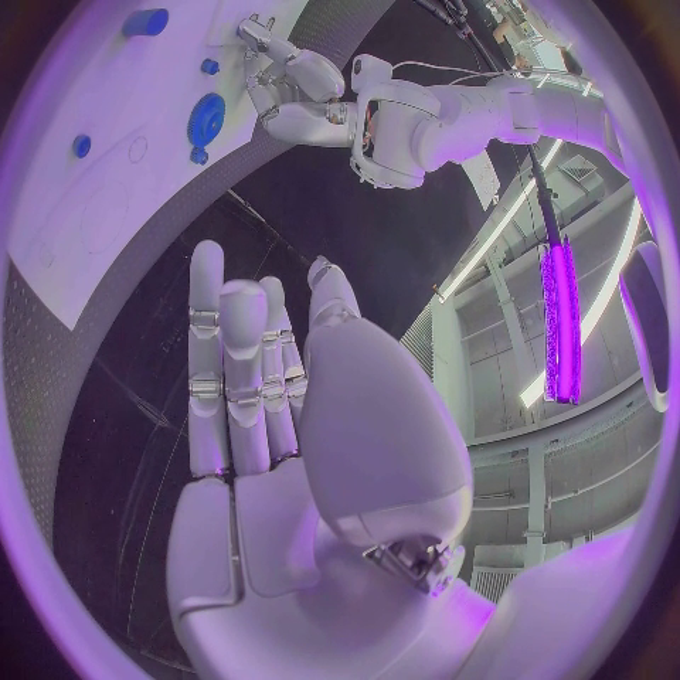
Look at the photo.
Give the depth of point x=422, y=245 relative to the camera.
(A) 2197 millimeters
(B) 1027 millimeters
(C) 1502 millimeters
(B)
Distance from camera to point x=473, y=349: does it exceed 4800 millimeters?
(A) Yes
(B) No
(B)
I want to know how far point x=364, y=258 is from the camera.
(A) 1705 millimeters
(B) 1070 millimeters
(B)
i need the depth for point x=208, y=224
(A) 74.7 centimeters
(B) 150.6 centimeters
(A)
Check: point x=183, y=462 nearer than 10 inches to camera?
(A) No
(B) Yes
(A)
